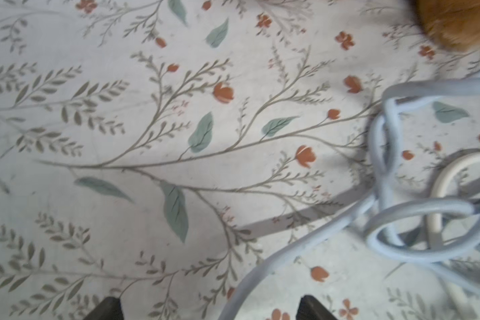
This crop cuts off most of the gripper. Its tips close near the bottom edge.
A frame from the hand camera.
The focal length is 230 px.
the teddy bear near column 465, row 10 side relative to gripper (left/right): Right.
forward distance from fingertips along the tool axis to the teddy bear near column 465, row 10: 5.6 inches.
